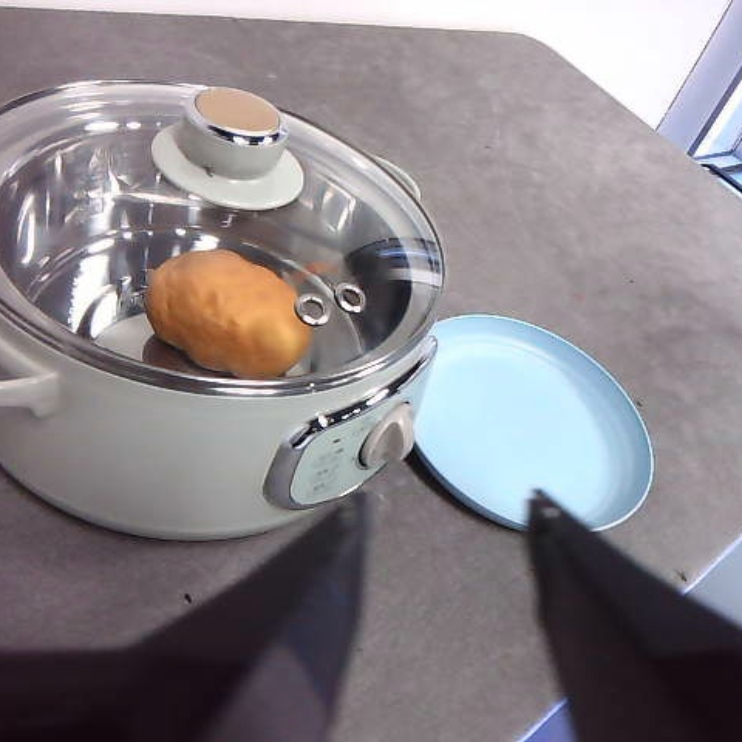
If something struck the orange-brown potato at (x=229, y=316) on its left as seen in the photo, would the orange-brown potato at (x=229, y=316) move toward the middle or the edge of the frame? Answer: the middle
Someone directly behind the camera, looking where it looks, wants to face the steamer at (x=176, y=416). Should they turn left or right? Answer: left
If this image were rotated 180 degrees, which side of the orange-brown potato at (x=229, y=316) would the gripper be on, left or right? Answer: left
